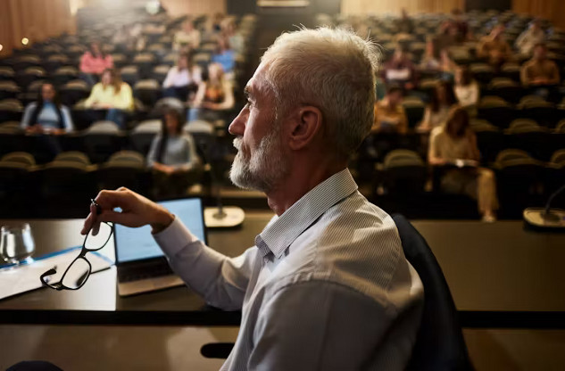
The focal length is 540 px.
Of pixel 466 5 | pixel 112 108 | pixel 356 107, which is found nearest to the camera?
pixel 356 107

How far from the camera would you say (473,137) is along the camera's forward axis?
4.42m

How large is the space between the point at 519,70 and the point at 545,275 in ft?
23.8

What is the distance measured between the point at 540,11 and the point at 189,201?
52.4ft

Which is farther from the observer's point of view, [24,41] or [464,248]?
[24,41]

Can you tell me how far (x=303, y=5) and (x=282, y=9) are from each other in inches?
24.4

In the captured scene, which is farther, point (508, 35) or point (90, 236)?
point (508, 35)

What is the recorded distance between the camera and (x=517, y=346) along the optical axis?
6.84 ft

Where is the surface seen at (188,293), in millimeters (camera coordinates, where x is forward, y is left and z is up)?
(1512, 264, -306)

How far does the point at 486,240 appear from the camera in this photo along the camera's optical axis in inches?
72.0

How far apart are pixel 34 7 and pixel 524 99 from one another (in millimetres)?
6545

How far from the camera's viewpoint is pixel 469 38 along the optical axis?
1155 centimetres

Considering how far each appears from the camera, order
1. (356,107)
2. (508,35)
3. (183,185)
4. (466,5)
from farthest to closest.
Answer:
(466,5), (508,35), (183,185), (356,107)

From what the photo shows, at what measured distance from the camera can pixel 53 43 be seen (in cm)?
966

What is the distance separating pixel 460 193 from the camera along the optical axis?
13.5 ft

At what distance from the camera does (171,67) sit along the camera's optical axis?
8.77 m

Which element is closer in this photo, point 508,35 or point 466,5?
point 508,35

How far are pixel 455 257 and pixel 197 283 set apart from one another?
82cm

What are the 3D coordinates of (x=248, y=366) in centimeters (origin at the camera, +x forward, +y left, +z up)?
(90, 6, -30)

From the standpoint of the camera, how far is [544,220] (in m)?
1.93

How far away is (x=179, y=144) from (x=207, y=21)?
10779 millimetres

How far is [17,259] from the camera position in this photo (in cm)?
161

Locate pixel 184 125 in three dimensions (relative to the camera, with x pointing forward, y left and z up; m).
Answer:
(5.17, 0.95, 0.58)
